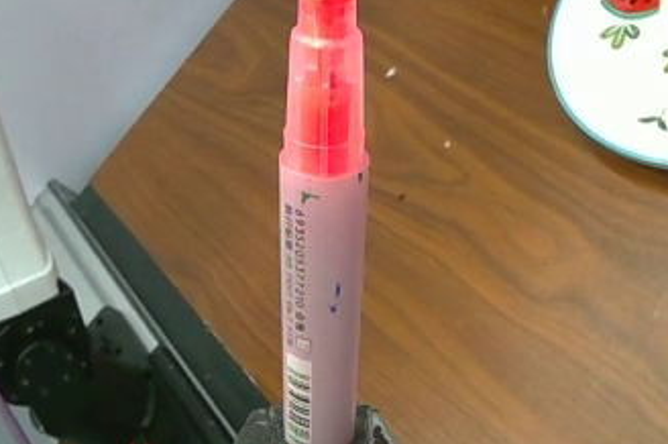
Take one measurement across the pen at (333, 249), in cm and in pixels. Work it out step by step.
Physical size ~ 1.1 cm
Edges: (282, 249), (363, 249)
Apparent size = 363 - 282 = 81 px
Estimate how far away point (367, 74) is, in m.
0.566
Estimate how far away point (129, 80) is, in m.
0.724
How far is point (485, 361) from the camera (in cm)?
42.7
